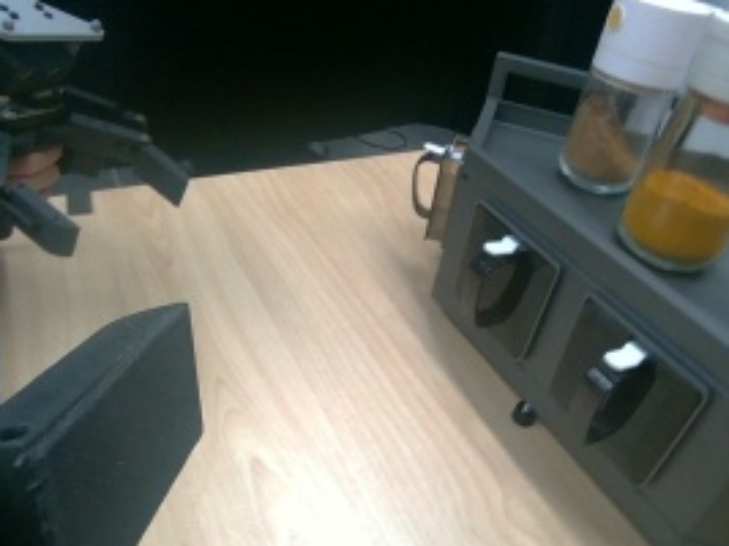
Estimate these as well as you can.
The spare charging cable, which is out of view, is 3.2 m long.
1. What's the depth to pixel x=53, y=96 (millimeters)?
394 mm.
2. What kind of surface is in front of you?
A light wood-grain tabletop
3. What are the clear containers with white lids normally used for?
Storing spices or seasonings
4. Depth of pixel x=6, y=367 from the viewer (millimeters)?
409 mm.
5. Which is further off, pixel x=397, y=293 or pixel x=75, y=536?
Pixel x=397, y=293.
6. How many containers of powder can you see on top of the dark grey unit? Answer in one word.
Two
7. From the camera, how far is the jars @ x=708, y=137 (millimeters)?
314 mm.
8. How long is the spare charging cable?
3.2 m
